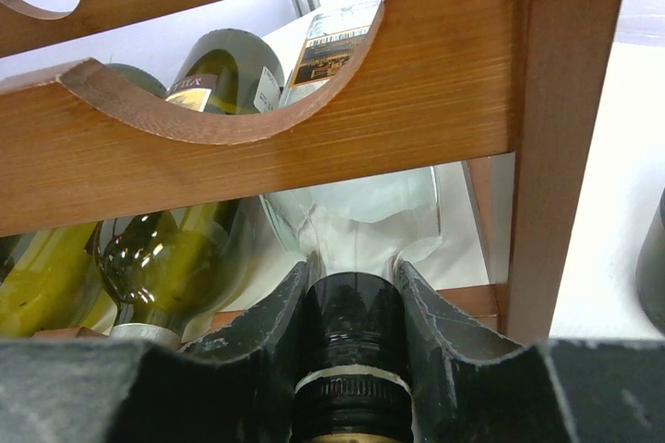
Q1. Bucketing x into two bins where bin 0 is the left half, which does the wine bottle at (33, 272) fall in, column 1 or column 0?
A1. Column 0

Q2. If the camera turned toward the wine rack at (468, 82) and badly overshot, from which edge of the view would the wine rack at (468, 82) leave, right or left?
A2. Left

